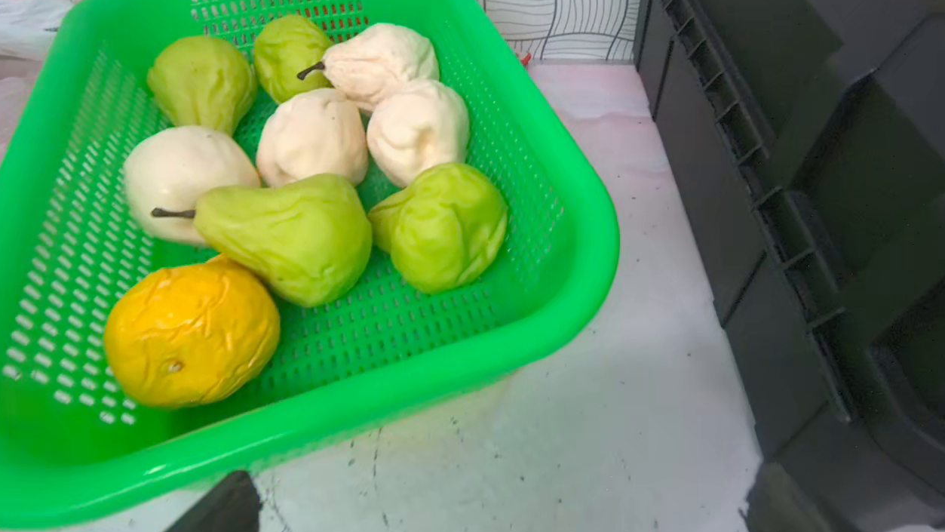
How far is the orange at pixel x=191, y=332 in front of your fingers, counting only the gripper's forward direction? Use millimetres. Answer: ~111 mm
In the left-right direction, how far is the orange at pixel x=191, y=332 from the fingers? Use millimetres. Answer: Left: 135 mm
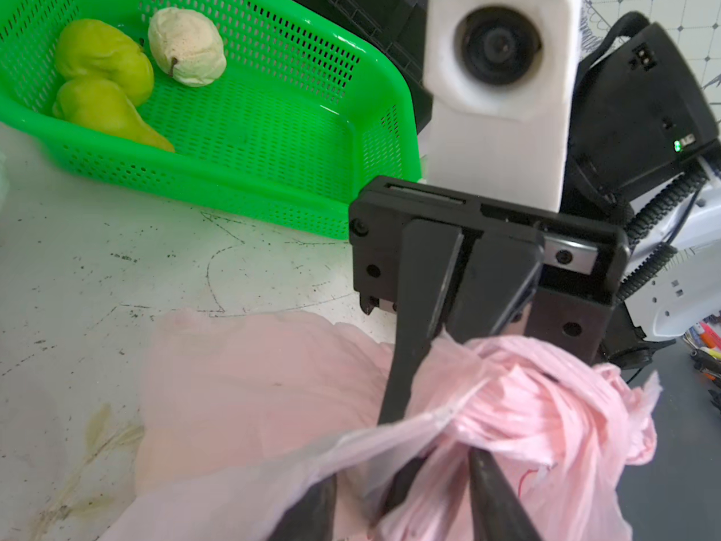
How far is the green basket at pixel x=241, y=186 in front of your fingers, counting only the gripper's forward direction? Use millimetres. Answer: ~244 mm
In the left-right direction, how far is the knot at pixel x=533, y=409 from the fingers? Use millimetres. Answer: Right: 32 mm
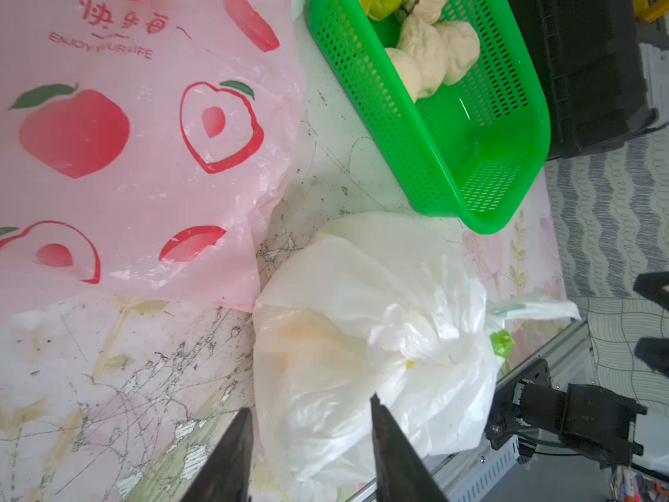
How far is the green basket at pixel x=399, y=136 in front of your fingers, counting only the gripper's forward direction? Use millimetres. Answer: ~307 mm
In the left-right direction, how far is the green basket at pixel x=399, y=136 from the fingers? Use millimetres. Answer: Right: 102 mm
